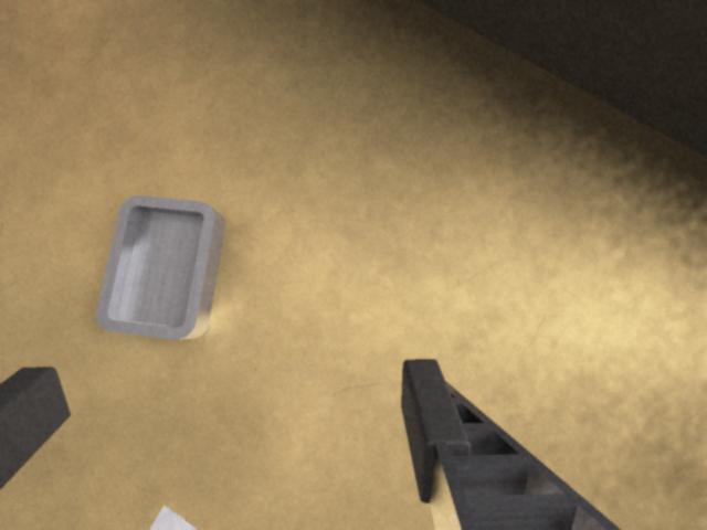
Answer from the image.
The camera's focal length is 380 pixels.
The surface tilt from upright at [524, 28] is 0°.
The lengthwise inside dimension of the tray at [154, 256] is 0.06 m.
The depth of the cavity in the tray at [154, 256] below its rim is 0.01 m.
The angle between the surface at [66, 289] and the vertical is 90°.
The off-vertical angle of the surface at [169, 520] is 90°.
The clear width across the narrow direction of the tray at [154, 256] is 0.04 m.
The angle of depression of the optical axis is 80°.
